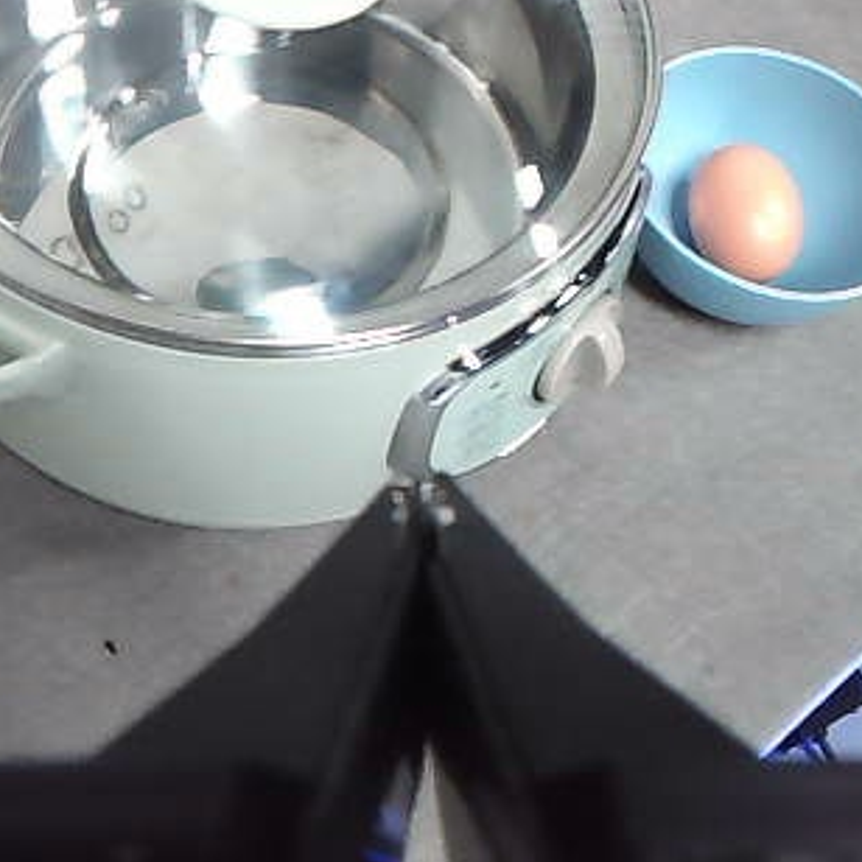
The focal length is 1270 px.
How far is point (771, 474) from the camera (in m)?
0.468
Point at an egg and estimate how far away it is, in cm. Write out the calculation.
Position in the image: (745, 208)
Edge pixels: (689, 212), (801, 212)
Size in the image = 801 - 689 = 112 px
Real size ≈ 4.2 cm
Depth = focal length × real size / size in the image = 1270 × 4.2 / 112 = 47.6 cm
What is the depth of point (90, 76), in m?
0.453
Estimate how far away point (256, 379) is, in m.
0.324
